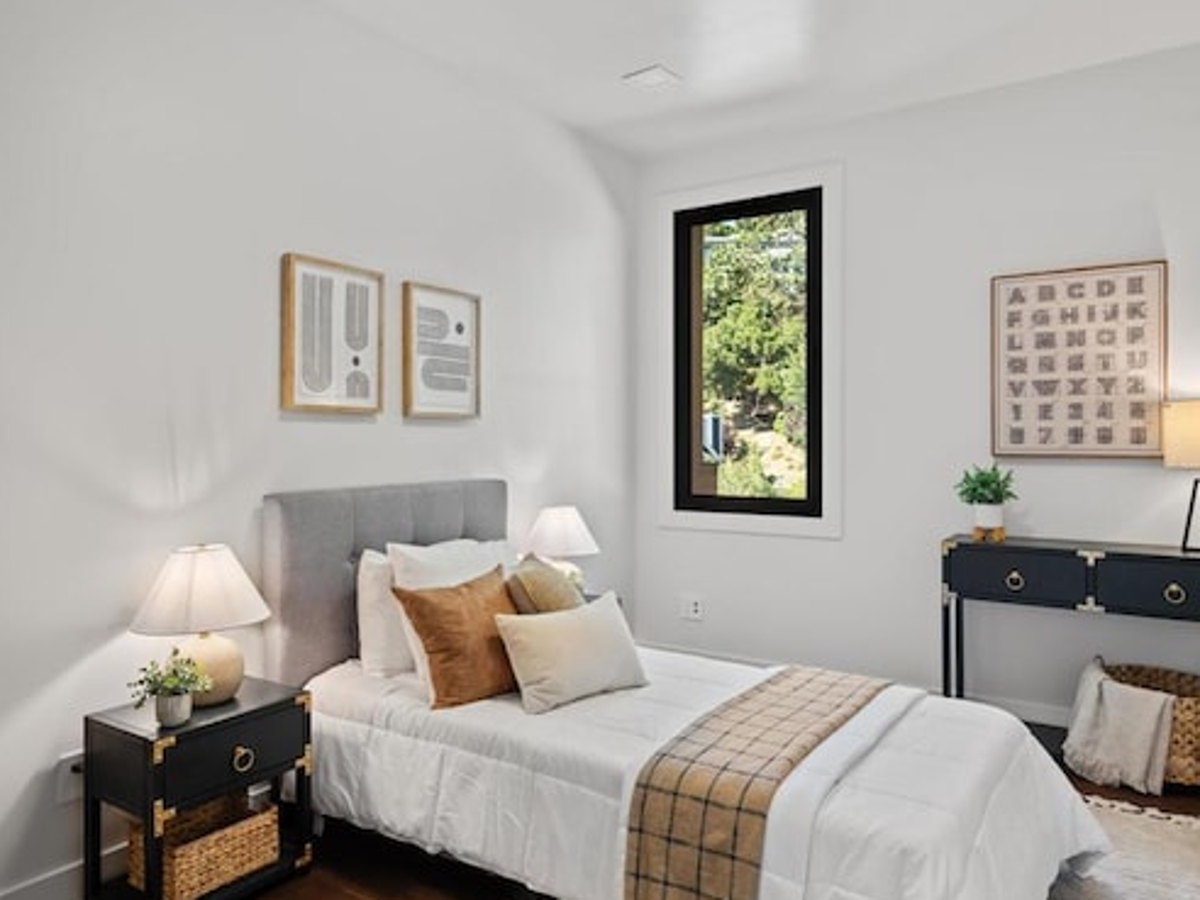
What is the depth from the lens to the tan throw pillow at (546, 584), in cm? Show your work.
Edges: (506, 584), (581, 584)
Actual size parallel to the image plane ≈ 24.4 cm
Apparent size = 581 - 506 = 75 px
Focal length ≈ 860 px
Distance from the camera = focal length · actual size / apparent size = 860 · 24.4 / 75 = 279.8 cm
